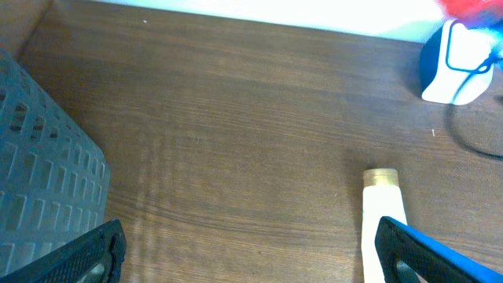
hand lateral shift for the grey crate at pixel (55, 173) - 206 millimetres to the left
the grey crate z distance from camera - 264 millimetres
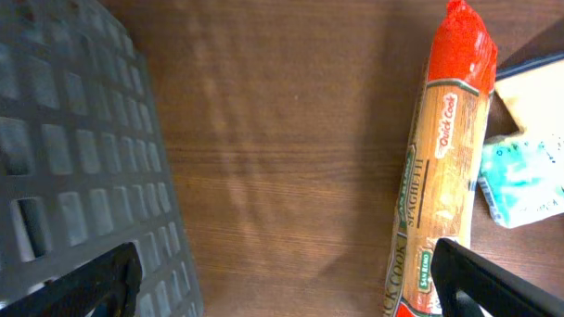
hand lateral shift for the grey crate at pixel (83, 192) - 118 millimetres to the left
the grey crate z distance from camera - 171 millimetres
